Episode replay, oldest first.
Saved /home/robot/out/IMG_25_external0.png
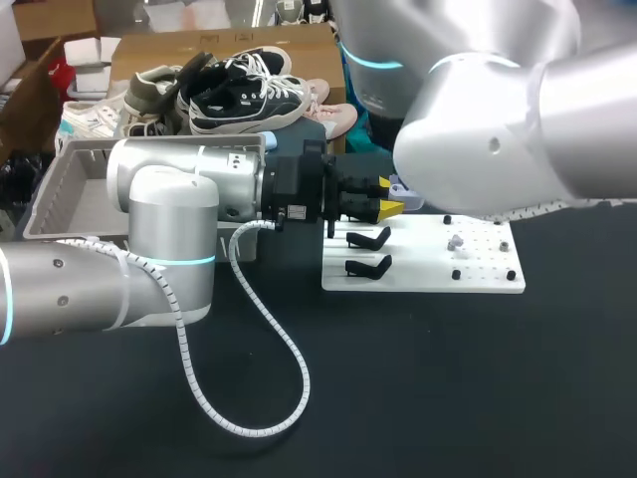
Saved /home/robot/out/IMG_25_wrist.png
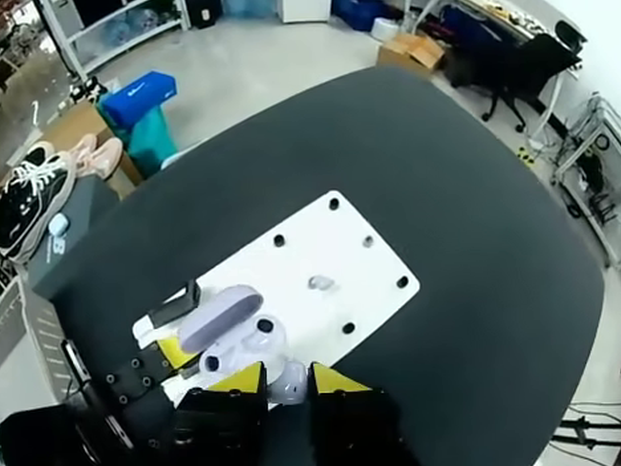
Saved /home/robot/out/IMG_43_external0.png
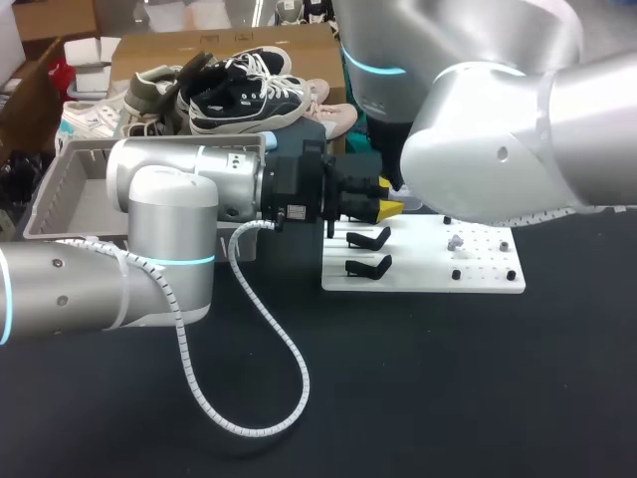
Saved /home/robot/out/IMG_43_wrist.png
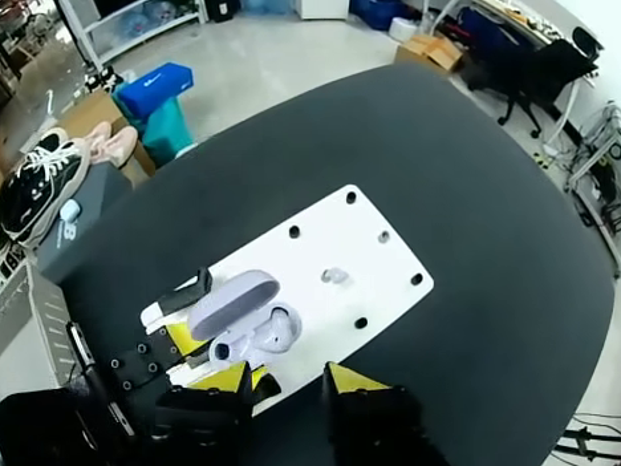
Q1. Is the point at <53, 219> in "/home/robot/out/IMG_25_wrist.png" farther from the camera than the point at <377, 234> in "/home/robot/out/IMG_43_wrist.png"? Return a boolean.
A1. True

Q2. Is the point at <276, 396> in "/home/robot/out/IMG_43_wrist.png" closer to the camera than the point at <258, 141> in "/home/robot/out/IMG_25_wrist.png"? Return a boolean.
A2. True

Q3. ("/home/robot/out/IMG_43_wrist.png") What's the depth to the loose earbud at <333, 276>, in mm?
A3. 262 millimetres.

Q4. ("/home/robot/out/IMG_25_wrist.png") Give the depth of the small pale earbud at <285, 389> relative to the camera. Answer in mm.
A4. 101 millimetres.

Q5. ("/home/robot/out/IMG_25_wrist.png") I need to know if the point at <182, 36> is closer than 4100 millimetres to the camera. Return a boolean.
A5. True

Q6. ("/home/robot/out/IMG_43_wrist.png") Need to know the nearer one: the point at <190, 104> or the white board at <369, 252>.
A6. The white board at <369, 252>.

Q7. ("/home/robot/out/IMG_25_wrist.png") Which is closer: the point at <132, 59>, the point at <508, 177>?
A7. The point at <508, 177>.

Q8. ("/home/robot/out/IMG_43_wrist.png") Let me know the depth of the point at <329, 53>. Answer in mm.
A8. 1808 millimetres.

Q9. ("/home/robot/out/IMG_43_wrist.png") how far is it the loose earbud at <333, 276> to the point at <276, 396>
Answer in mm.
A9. 131 millimetres.

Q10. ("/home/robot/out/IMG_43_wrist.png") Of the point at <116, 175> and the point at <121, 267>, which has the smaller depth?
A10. The point at <121, 267>.

